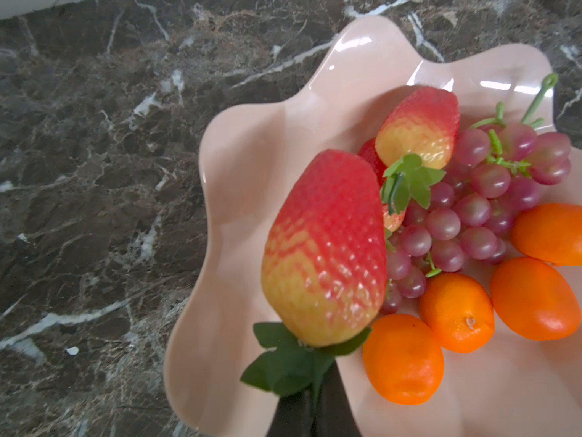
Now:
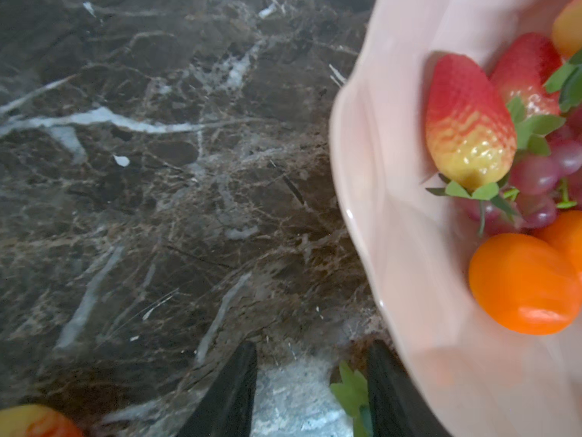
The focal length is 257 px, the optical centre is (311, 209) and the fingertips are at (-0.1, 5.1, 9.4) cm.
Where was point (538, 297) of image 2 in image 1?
[401, 380]
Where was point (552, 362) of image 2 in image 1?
[447, 412]
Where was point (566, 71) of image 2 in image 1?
[389, 185]
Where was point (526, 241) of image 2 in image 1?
[396, 326]
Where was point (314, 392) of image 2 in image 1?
out of view
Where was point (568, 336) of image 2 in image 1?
[462, 382]
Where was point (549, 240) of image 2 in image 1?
[423, 310]
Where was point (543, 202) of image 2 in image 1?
[412, 279]
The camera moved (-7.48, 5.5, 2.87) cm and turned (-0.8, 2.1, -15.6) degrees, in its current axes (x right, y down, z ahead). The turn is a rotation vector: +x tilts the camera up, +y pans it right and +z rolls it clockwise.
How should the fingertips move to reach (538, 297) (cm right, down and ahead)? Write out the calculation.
Same point in image 1: (401, 380)
Lens distortion: small
Corrected for the turn = (401, 380) rotated by (0.8, -2.1, 15.6) degrees = (342, 390)
Shift in x = 342 - 538 = -196 px
Pixels from centre = 342 - 311 = 31 px
Depth = (focal length * move right - pixels from centre * move ahead) / shift = (257 * (-7.48) - 31 * 2.87) / (-196) = (-1922.36 - 88.97) / (-196) = -2011.33 / (-196) = 10.3 cm
Right of the camera ≈ 9.1 cm
Down from the camera ≈ 3.3 cm
From the fingertips = (right, down, depth) - fingertips = (9.1, 3.3, 10.3) - (-0.1, 5.1, 9.4) = (9.2, -1.8, 0.9) cm
Between the fingers? no
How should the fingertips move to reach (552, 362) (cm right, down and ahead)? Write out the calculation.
Same point in image 1: (447, 412)
Lens distortion: small
Corrected for the turn = (447, 412) rotated by (0.8, -2.1, 15.6) degrees = (377, 430)
Shift in x = 377 - 552 = -175 px
Pixels from centre = 377 - 311 = 66 px
Depth = (focal length * move right - pixels from centre * move ahead) / shift = (257 * (-7.48) - 66 * 2.87) / (-175) = (-1922.36 - 189.42) / (-175) = -2111.78 / (-175) = 12.1 cm
Right of the camera ≈ 11.4 cm
Down from the camera ≈ 6.8 cm
From the fingertips = (right, down, depth) - fingertips = (11.4, 6.8, 12.1) - (-0.1, 5.1, 9.4) = (11.5, 1.7, 2.7) cm
Between the fingers? no
